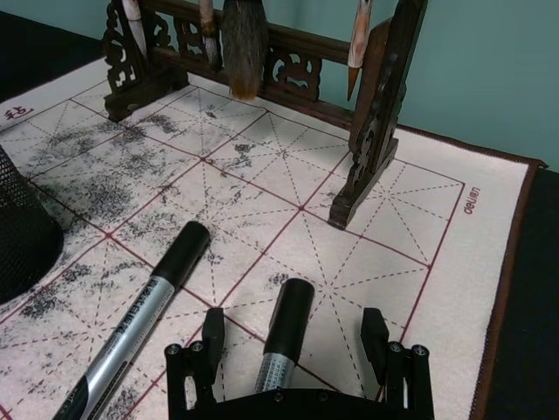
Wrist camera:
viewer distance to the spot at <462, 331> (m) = 0.196
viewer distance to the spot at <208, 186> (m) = 0.279
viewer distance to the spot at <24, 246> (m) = 0.206
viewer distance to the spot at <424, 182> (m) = 0.283
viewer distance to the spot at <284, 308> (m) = 0.190
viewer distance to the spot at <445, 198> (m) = 0.270
